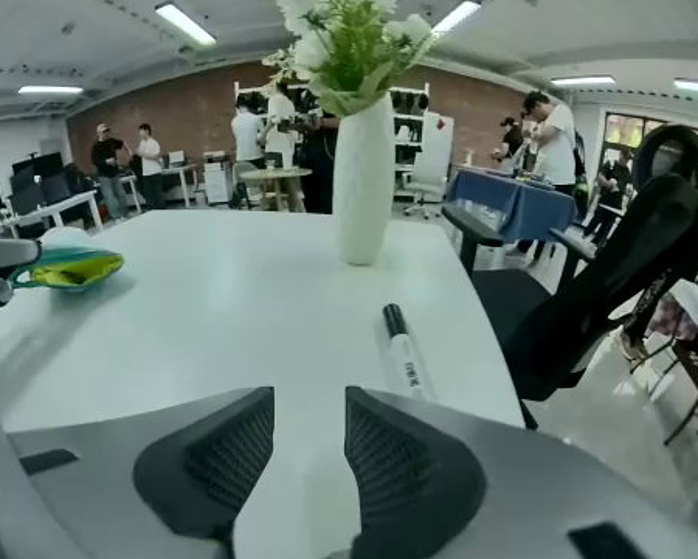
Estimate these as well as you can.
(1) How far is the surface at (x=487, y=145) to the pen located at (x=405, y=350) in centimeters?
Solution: About 536.7 centimeters.
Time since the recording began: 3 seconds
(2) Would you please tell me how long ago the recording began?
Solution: The recording began 3 seconds ago.
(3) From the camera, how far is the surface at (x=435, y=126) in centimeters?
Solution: About 347.4 centimeters.
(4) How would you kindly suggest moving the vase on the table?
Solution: Please hold it firmly around its body and keep it upright, so that it doesn't tip over or disturb the flowers.
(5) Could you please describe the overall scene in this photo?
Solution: The photo shows a large, bright indoor workspace with a brick wall, ceiling lights and several people standing in the background. In the foreground, a gripper faces a table holding flowers in a vase, a marker and a teal and yellow-green item. An office chair stands beside the table on the right.
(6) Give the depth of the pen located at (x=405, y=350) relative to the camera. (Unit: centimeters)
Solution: About 18.0 centimeters.
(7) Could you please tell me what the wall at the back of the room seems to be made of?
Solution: It seems to be made of brick.
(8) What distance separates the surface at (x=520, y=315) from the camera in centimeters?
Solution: About 67.7 centimeters.
